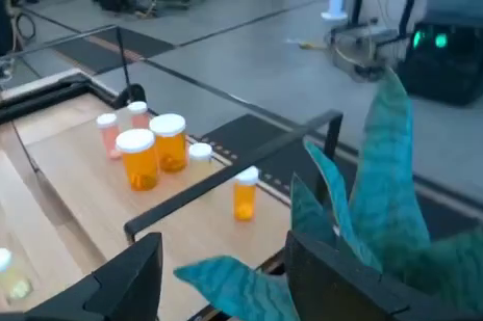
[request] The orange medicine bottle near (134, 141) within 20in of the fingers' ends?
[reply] Yes.
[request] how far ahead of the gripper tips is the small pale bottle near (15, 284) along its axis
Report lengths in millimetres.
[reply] 212mm along the approach axis.
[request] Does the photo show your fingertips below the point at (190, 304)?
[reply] No.
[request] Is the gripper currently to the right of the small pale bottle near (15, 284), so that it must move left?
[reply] Yes.
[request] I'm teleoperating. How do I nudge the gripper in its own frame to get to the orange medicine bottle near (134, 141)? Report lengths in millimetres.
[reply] It's 79mm left, 31mm down and 288mm forward.
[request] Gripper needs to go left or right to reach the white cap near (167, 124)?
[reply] Left for the white cap near (167, 124).
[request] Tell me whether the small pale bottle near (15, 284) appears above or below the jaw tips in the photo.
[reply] The small pale bottle near (15, 284) appears below the jaw tips in the photo.
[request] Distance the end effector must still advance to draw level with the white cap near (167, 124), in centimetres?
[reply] The white cap near (167, 124): 32.5cm.
